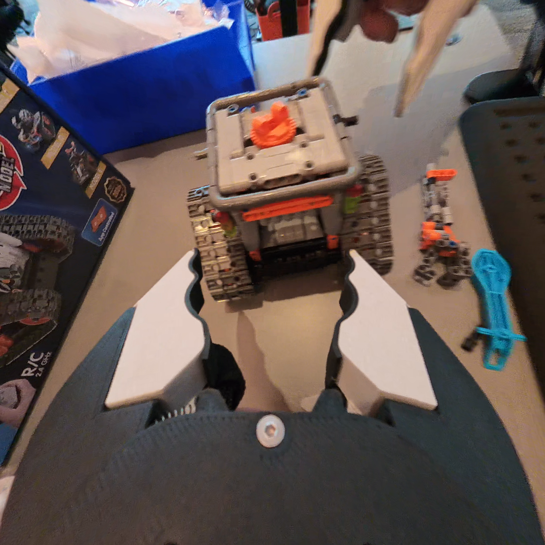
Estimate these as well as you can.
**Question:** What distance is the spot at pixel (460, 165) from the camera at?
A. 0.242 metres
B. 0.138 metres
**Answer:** A.

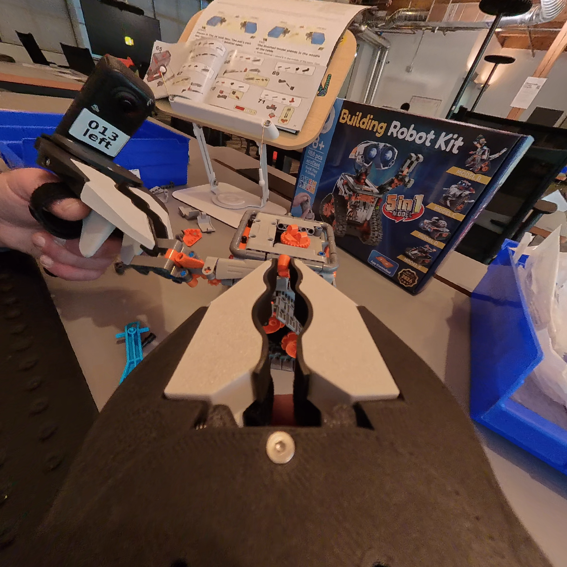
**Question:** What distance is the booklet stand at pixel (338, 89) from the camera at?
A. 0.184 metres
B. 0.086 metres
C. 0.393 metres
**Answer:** C.

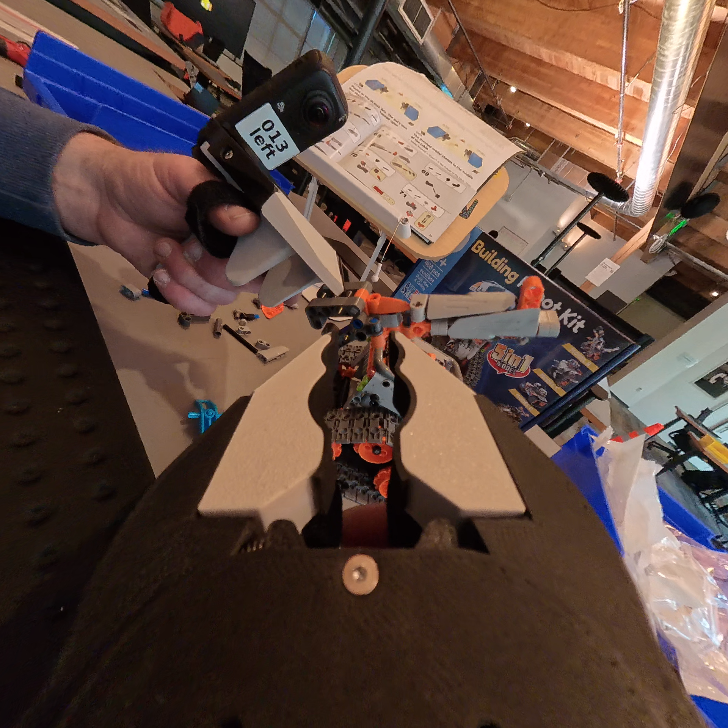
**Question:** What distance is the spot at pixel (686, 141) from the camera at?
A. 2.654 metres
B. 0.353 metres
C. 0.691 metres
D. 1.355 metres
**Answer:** A.

